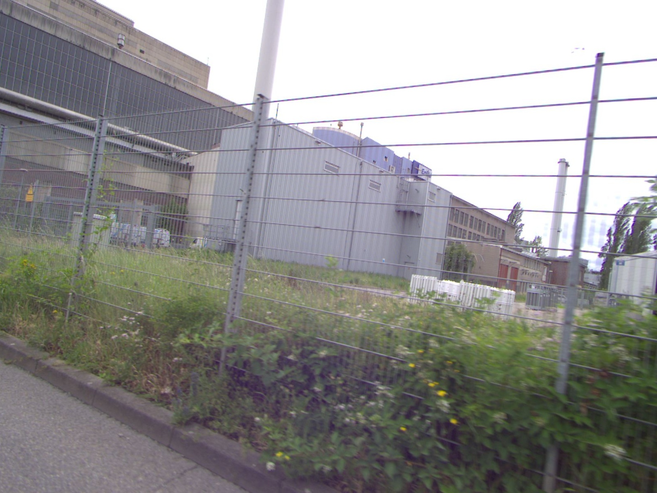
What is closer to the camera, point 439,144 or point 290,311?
point 439,144

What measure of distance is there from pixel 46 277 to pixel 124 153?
92.5 inches

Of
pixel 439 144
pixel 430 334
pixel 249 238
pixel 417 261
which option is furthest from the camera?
pixel 417 261

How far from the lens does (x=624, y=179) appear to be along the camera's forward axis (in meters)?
2.09

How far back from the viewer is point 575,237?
6.96 ft

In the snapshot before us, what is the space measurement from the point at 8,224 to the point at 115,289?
2.05 metres

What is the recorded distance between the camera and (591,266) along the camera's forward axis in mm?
2106

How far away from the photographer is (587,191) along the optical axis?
2178 millimetres

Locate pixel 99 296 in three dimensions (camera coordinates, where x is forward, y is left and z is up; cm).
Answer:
(456, 252, -54)

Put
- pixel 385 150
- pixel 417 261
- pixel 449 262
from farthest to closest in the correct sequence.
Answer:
pixel 449 262 → pixel 417 261 → pixel 385 150

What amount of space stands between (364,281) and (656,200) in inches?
989

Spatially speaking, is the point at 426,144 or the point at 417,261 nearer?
the point at 426,144

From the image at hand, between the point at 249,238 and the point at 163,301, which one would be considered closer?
the point at 249,238

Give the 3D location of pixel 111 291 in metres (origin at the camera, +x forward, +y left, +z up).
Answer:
(4.91, 2.58, -0.52)

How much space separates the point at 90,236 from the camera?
15.7 feet

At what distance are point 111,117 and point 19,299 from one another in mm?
2595

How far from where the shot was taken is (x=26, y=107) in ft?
198

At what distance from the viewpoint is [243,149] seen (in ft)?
11.7

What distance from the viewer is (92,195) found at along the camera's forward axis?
4.86m

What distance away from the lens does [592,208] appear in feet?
6.95

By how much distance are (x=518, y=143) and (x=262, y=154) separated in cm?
211

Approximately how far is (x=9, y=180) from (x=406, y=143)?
591 centimetres

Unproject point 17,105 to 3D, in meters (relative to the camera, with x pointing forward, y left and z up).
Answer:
(60.18, 44.53, 19.42)
